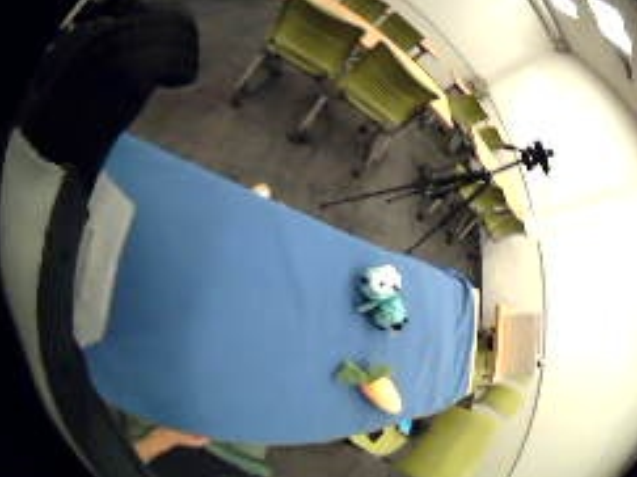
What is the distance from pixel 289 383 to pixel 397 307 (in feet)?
0.822

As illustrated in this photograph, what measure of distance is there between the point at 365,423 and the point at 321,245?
0.405 m

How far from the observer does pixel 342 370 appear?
0.328 m

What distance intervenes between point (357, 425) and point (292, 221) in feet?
1.484

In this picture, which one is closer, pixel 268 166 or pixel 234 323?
pixel 234 323

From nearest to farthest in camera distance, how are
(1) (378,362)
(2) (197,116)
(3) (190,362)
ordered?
1. (3) (190,362)
2. (1) (378,362)
3. (2) (197,116)

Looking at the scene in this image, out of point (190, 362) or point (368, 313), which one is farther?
point (368, 313)

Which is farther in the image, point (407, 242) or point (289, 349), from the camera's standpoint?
point (407, 242)

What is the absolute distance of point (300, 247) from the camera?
0.370 metres

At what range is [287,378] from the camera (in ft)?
0.972

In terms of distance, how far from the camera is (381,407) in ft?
0.986

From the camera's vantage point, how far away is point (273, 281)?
0.335m

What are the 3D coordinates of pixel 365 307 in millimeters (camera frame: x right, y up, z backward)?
(93, -141, -376)

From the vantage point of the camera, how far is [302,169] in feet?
4.205

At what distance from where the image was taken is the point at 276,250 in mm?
351

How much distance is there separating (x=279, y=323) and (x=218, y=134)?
49.71 inches

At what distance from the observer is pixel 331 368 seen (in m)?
0.329

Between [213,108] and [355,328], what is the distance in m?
1.548

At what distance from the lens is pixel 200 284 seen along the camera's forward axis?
0.289 m

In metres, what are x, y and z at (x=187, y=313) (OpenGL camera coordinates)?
(-0.208, -0.109, -0.269)

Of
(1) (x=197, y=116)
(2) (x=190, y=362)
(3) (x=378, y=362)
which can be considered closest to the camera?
(2) (x=190, y=362)

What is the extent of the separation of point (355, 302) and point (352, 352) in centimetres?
10.2

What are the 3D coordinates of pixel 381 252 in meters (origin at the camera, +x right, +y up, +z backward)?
(0.144, -0.032, -0.438)
